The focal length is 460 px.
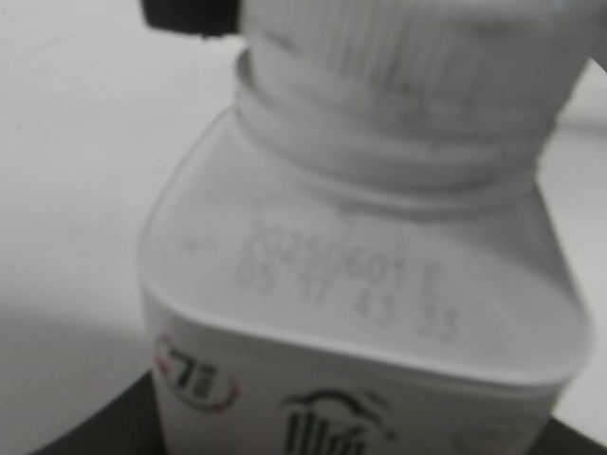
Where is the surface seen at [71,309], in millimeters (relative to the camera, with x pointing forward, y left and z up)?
(156, 78, -32)

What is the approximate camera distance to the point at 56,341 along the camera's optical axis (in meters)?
0.148

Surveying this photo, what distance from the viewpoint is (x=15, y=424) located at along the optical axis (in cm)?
12.9

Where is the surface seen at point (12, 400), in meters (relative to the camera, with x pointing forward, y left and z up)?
(0.133, 0.084, -0.053)

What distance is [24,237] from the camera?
17.0 centimetres

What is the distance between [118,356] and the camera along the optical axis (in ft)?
0.488

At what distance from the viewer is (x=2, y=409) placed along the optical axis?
13.1 cm

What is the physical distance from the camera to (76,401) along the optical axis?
0.450 ft

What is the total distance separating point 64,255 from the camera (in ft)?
0.557

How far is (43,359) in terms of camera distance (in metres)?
0.143

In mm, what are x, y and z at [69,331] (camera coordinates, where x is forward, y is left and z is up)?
(151, 76, -38)

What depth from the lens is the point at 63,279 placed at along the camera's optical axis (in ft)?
0.535
